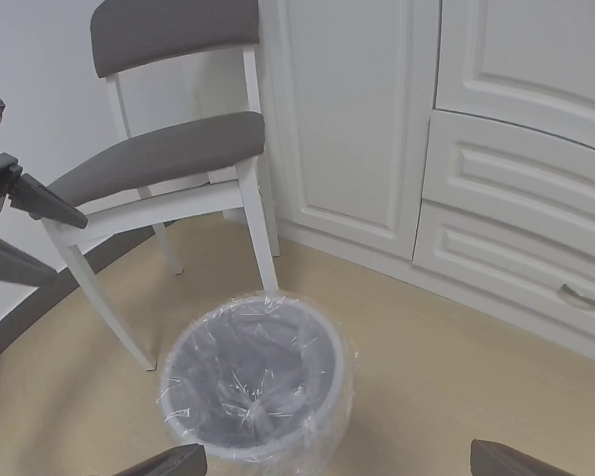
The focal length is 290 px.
what is distance of the point at 495,415 to the camera
Answer in m. Leave out the unit.
Answer:
0.396
Which is further off, the point at 227,213 or the point at 271,98?
Answer:
point at 227,213
What depth would a depth sensor at the camera report for the point at 248,54? Answer in m. Leave out the unit.
Answer:
0.631
Looking at this photo, what's the depth of the point at 443,315? Answer in m. Leave out the unit.
Answer:
0.634
depth of the point at 444,218
Answer in m. Leave out the unit.
Answer:
0.580
Is the gap between the camera and the point at 381,218 smaller than 2 m?
Answer:
yes
